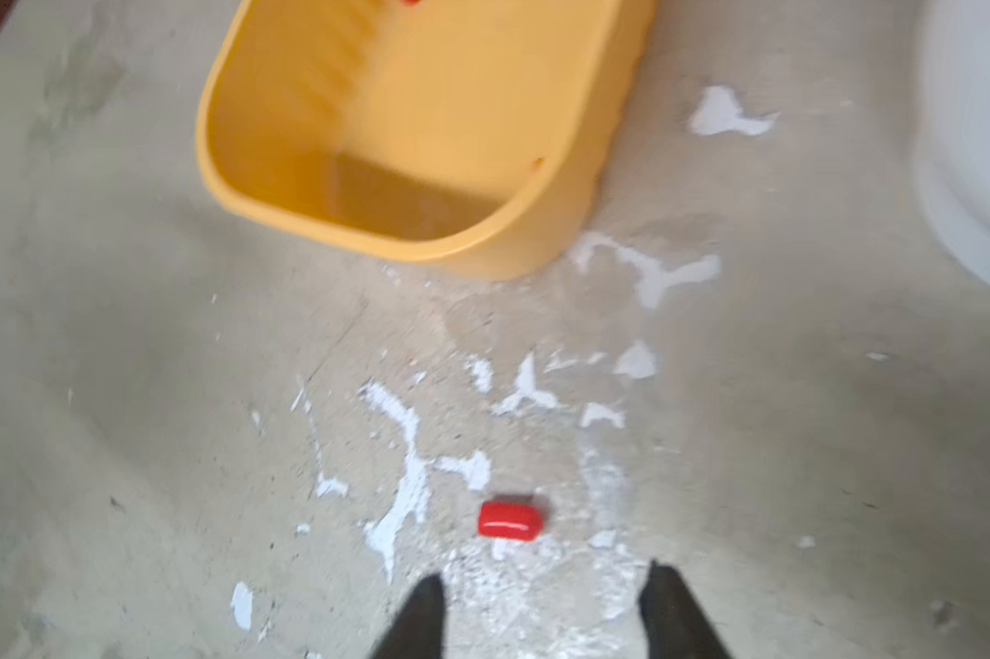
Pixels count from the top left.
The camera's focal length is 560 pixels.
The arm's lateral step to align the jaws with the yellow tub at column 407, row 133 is 6.6 cm left.
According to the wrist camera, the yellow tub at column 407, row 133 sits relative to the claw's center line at 3.1 cm up.
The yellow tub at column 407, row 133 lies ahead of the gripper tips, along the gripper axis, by 20.0 cm.
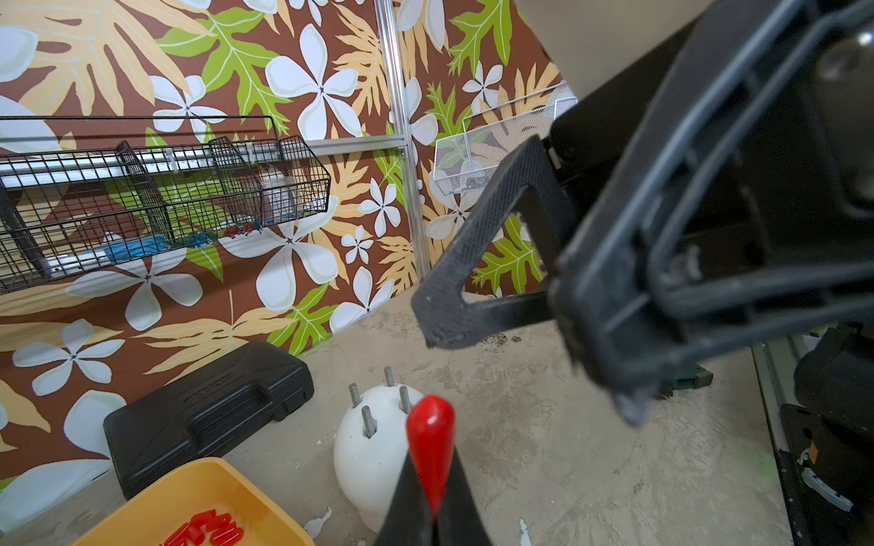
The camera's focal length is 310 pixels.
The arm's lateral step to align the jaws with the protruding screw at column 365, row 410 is 6.4 cm left.
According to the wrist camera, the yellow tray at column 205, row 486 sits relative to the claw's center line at 27.4 cm down.
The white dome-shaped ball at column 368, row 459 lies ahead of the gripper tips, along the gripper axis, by 11.5 cm.
